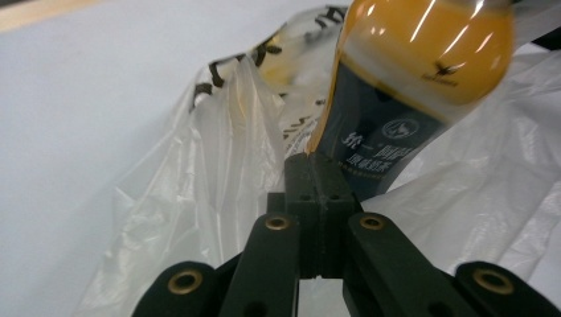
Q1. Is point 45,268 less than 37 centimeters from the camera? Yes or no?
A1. yes

